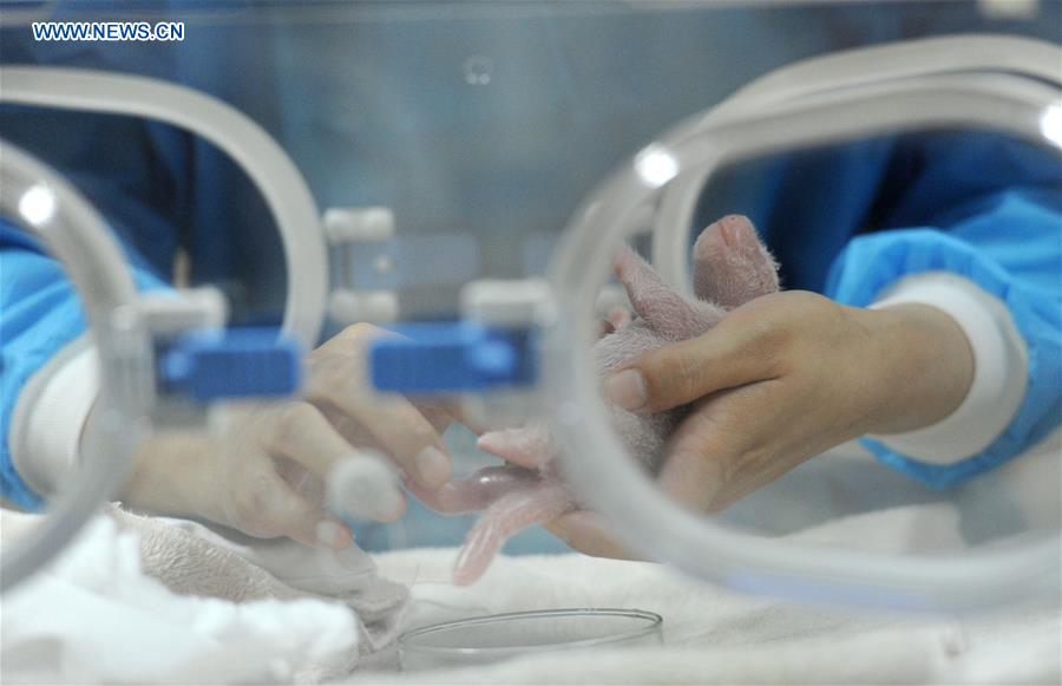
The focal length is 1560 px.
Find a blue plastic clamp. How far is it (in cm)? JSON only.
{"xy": [452, 359], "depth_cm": 45.2}
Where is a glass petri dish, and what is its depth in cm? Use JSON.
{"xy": [525, 637], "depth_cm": 53.5}
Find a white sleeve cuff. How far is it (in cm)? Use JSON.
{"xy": [989, 368], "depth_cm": 64.9}
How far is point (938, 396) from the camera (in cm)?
63.4
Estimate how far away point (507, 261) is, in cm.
48.8
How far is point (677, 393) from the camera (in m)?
0.527
